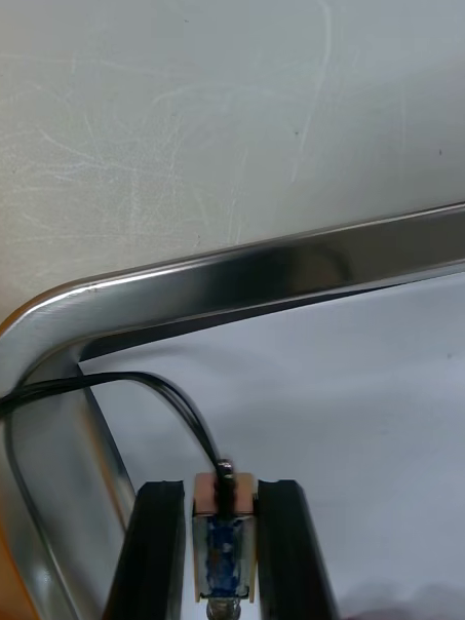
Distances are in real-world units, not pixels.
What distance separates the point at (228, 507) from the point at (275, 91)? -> 4.0 in
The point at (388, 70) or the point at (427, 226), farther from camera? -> The point at (388, 70)
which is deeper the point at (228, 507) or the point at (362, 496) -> The point at (362, 496)
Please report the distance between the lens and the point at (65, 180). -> 4.1 in
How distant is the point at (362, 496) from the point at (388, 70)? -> 4.9 in
